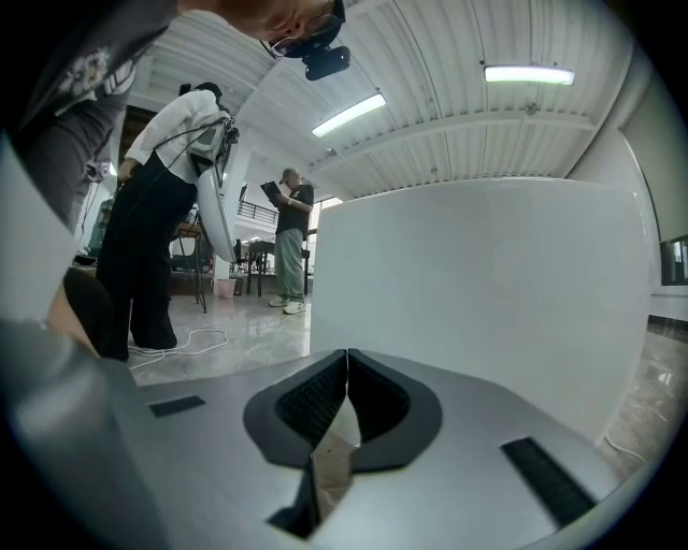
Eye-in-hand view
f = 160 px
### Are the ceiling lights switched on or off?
The ceiling lights are switched on.

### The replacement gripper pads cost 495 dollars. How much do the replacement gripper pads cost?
The replacement gripper pads cost 495 dollars.

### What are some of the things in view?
In view are a gripper, a large white panel, several people, ceiling lights and a white cable on the floor.

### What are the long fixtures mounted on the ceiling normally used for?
They are normally used for lighting up the room.

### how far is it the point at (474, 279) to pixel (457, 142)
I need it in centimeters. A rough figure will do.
The distance is about 365 centimeters.

